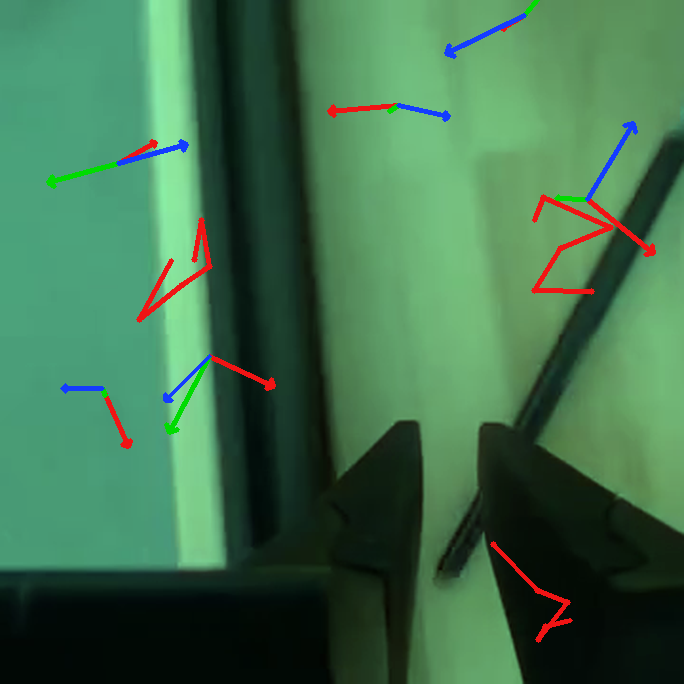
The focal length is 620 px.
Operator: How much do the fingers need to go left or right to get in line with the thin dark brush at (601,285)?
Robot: 3 cm to the right
